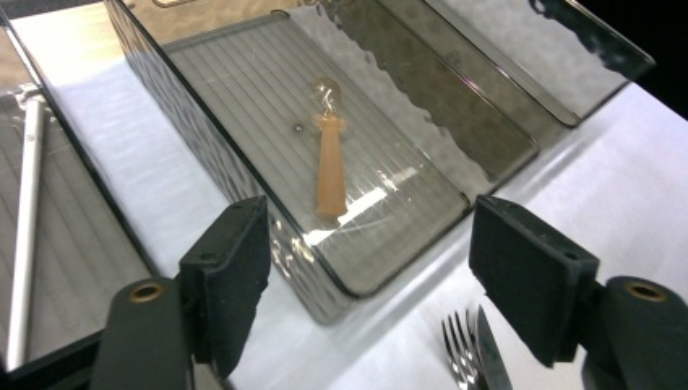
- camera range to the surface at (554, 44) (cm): 34.2
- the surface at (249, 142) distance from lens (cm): 25.6
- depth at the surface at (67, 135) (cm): 22.5
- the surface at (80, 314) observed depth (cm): 18.0
